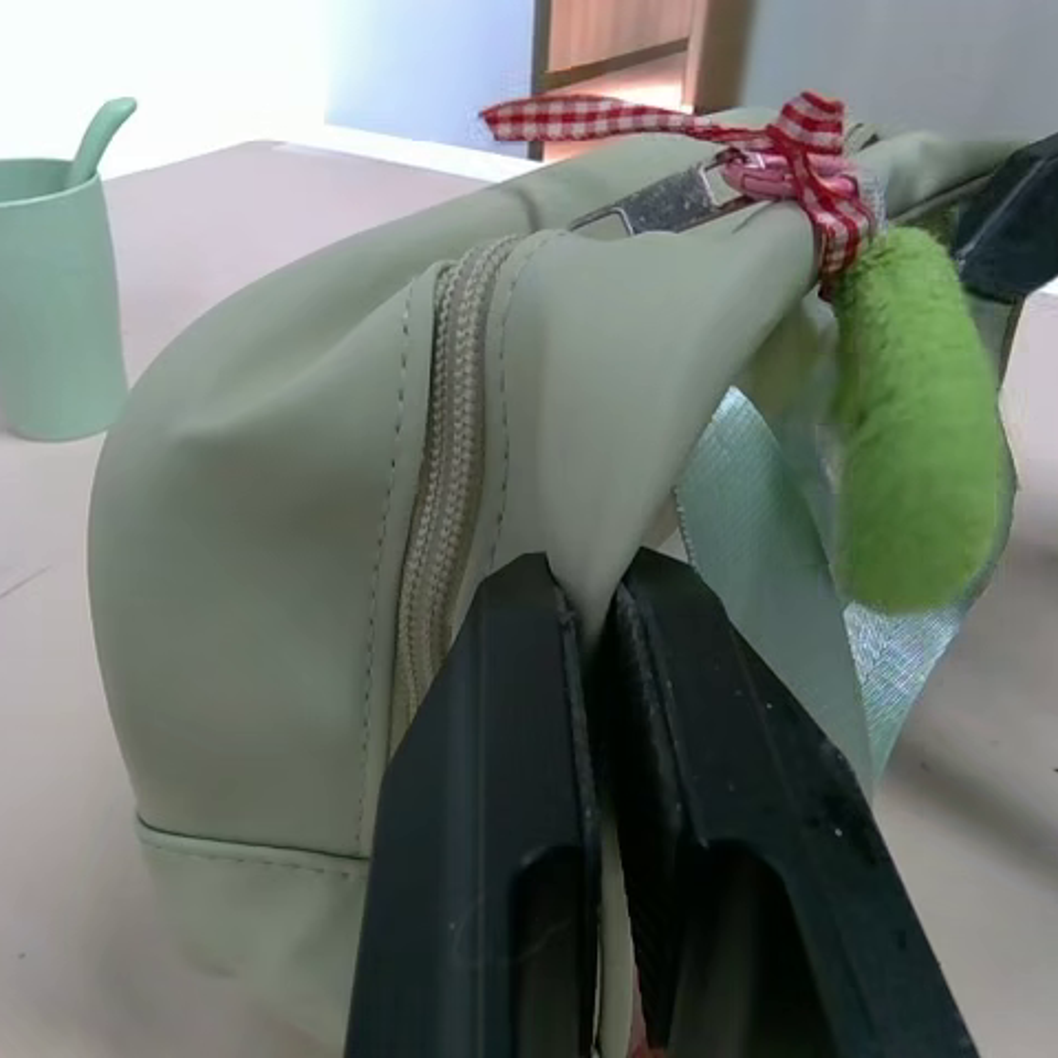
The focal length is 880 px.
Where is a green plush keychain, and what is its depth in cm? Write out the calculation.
Location: (893, 340)
Edge pixels: (920, 232), (923, 609)
Span in pixels = sqrt((923 - 920)**2 + (609 - 232)**2) = 377 px
Actual span ~ 5.0 cm
Distance = focal length * actual span / span in pixels = 880 * 5.0 / 377 = 11.7 cm
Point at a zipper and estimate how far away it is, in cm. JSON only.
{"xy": [452, 450], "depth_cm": 10.6}
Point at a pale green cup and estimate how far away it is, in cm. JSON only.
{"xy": [18, 243], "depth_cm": 32.6}
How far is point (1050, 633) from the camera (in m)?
0.29
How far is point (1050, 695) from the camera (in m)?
0.27
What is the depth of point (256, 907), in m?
0.14
